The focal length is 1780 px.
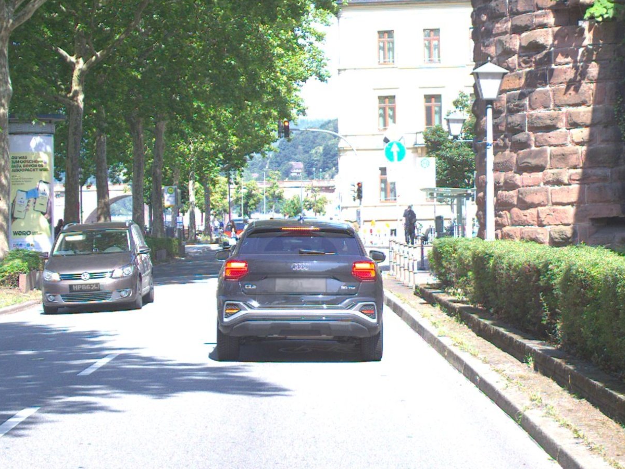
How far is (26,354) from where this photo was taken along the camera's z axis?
20838mm

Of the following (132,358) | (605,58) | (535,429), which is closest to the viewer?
(535,429)

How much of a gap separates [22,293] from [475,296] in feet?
47.7

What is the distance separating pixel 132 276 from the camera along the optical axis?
32.1 meters

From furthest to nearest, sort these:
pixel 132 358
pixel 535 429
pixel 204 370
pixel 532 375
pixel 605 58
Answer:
pixel 605 58 → pixel 132 358 → pixel 204 370 → pixel 532 375 → pixel 535 429

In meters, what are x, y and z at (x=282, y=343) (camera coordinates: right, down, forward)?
(-0.32, 1.15, 19.01)

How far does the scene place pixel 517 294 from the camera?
20.2 meters

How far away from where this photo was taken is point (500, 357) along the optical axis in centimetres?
1715

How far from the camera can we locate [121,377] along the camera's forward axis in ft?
56.0

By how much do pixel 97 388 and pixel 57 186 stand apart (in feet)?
97.7

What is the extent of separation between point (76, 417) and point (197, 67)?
56.9 m

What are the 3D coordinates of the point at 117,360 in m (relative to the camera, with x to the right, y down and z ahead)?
(-2.11, 1.35, 19.28)

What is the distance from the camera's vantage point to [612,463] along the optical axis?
1013cm

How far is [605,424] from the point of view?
38.3ft

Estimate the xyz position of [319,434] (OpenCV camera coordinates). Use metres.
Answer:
(0.05, 1.38, 12.39)

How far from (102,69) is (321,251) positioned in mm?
36417

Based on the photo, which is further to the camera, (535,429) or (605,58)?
(605,58)

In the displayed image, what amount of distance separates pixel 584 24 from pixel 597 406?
1077 inches

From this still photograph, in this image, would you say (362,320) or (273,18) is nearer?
(362,320)

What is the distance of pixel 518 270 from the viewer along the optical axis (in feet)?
65.7

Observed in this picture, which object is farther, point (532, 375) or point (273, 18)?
point (273, 18)

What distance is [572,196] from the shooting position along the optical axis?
38.9m

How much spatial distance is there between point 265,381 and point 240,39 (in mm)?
48153
